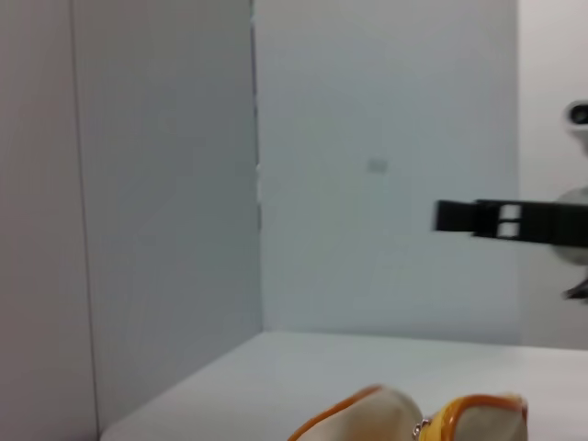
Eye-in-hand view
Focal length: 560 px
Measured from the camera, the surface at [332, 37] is 89.3 cm away.
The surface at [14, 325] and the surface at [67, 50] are 26.4 cm apart.
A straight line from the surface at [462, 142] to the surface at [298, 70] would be 28.6 cm long.
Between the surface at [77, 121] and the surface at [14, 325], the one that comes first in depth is the surface at [14, 325].
